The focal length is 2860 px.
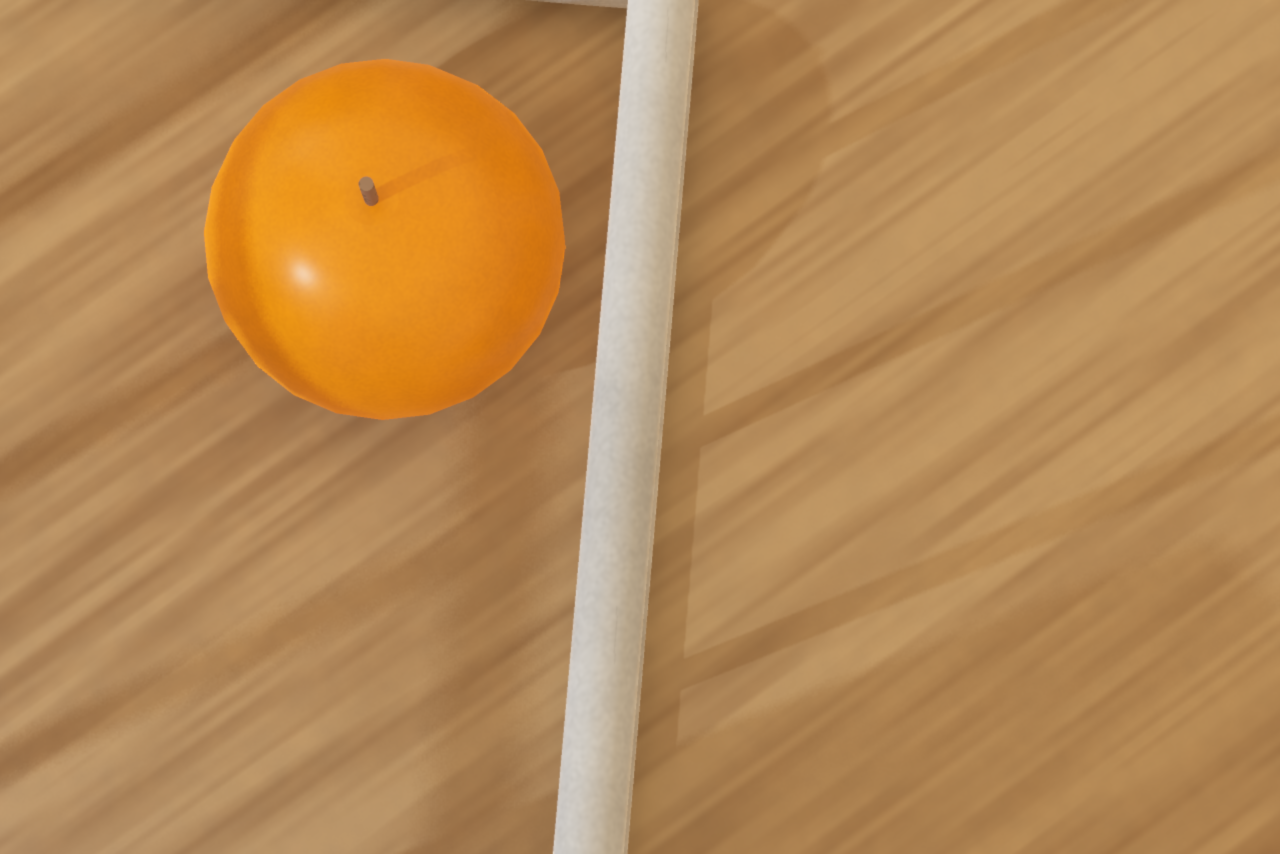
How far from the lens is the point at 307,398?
511 mm

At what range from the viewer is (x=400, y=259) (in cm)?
48.5

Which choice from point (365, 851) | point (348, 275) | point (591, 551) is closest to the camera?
point (591, 551)

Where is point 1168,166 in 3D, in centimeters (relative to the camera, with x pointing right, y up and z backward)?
(10.2, 5.0, -54.9)

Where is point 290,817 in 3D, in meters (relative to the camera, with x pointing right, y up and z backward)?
(-0.065, -0.072, -0.527)

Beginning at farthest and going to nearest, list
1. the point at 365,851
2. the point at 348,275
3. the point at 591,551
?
the point at 365,851
the point at 348,275
the point at 591,551

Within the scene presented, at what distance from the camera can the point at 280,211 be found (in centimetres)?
48.9

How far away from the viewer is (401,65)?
1.658ft

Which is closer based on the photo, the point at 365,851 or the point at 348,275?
the point at 348,275

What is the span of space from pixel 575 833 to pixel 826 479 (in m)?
0.23

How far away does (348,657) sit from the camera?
0.53 meters

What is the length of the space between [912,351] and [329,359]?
116 mm

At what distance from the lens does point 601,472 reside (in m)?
0.33

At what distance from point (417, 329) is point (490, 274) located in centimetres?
1.6

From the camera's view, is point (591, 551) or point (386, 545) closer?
point (591, 551)

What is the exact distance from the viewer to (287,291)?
19.24 inches

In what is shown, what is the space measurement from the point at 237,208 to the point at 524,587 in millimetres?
92

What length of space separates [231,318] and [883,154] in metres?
0.13

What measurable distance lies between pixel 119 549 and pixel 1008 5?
200 millimetres

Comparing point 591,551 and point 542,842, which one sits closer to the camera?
point 591,551

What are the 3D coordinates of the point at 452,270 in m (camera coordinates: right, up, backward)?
(-0.032, 0.027, -0.488)

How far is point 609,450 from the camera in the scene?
0.33m

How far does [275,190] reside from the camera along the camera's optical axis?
0.49 m
